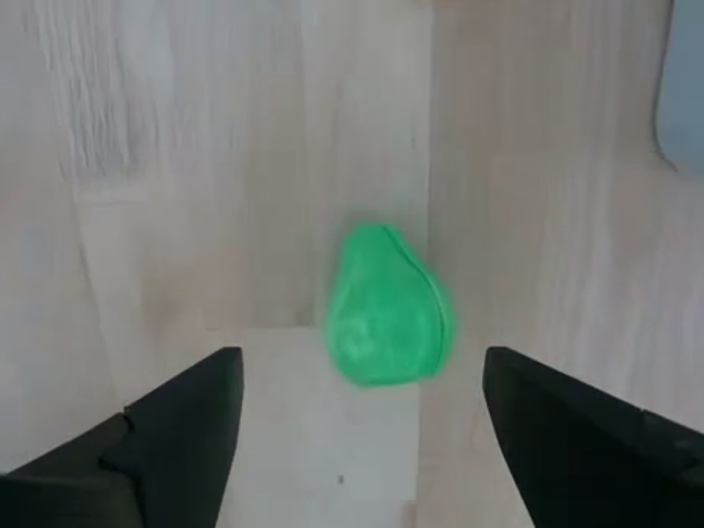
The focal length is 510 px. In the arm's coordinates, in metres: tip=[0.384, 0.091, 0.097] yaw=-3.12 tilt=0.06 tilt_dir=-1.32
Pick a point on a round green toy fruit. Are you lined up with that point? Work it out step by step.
Round green toy fruit: pixel (386, 306)
Spot straight below the gripper: (355, 283)
Error right in the picture ≈ 0.010 m
Error up in the picture ≈ -0.006 m
Picture right, in the arm's axes = (cos(yaw), sin(yaw)) = (cos(-3.12), sin(-3.12)) = (-1.000, -0.022)
Picture up, in the arm's axes = (-sin(yaw), cos(yaw)) = (0.022, -1.000)
Move = error right × picture right + error up × picture up = 0.010 × (-1.000, -0.022) + (-0.006) × (0.022, -1.000) = (-0.010, 0.006) m
New position = tip + move = (0.384, 0.091) + (-0.010, 0.006) = (0.374, 0.097) m
Distance to move = √((-0.010)² + 0.006²) = 0.012 m
Lined up (within 0.02 m)? 0.012 < 0.02, so yes
